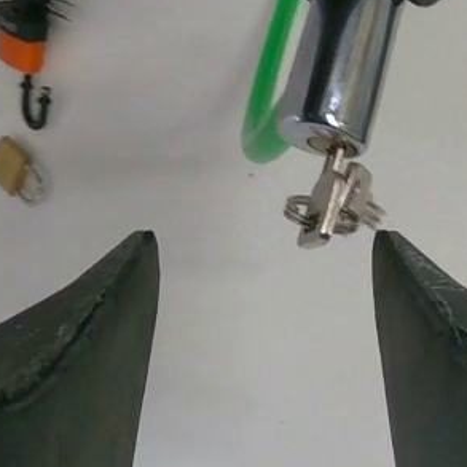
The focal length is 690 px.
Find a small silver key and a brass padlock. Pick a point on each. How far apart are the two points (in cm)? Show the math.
Small silver key: at (329, 212), depth ≈ 14.9 cm
Brass padlock: at (15, 172), depth ≈ 52.4 cm
Offset across the image ≈ 21.1 cm
Depth offset = 52.4 - 14.9 = 37.5 cm
Total distance = √(offset across the image² + depth offset²) = √(21.1² + 37.5²) = 43.0 cm
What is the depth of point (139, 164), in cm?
46.6
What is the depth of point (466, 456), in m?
0.080
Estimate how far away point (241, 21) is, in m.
0.413
